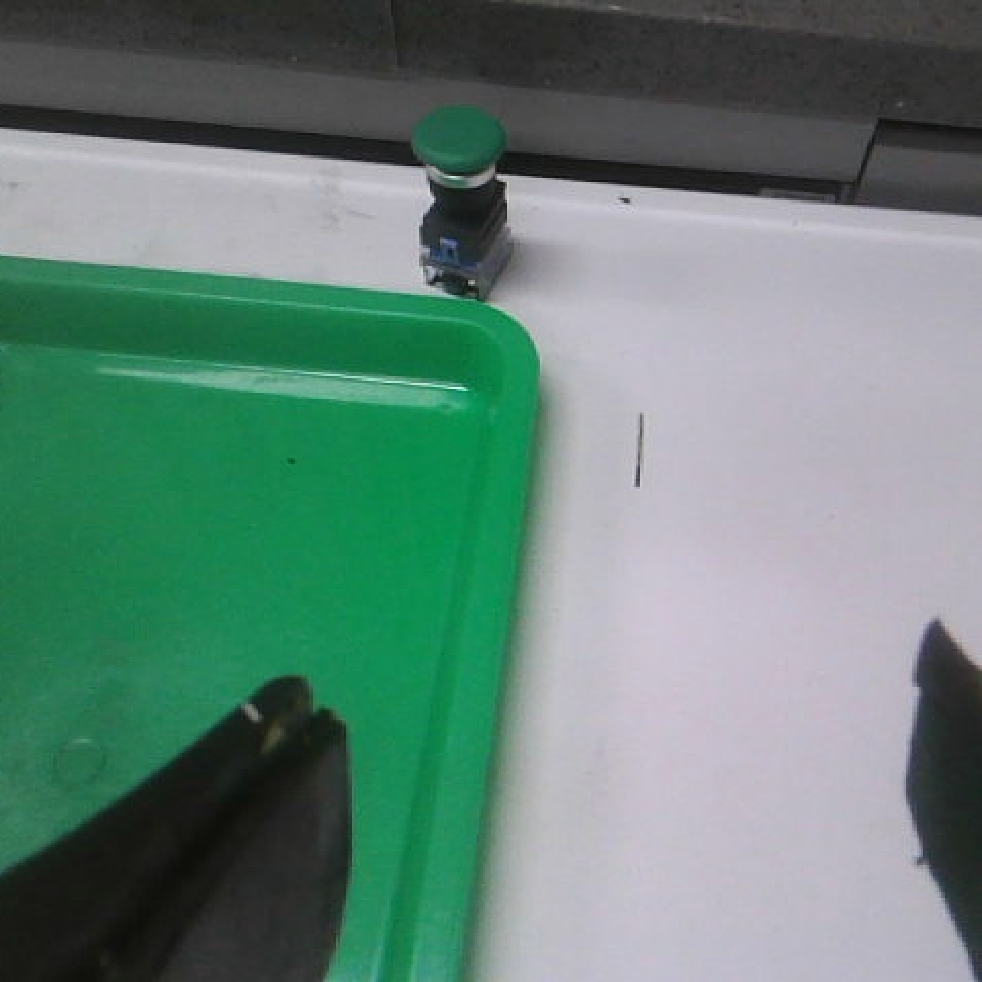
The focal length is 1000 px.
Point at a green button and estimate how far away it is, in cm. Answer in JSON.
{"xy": [459, 138], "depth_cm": 40.4}
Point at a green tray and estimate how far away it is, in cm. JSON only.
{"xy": [228, 485], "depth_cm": 38.6}
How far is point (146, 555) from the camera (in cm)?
36.6
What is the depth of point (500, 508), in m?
0.359
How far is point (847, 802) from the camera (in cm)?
33.3
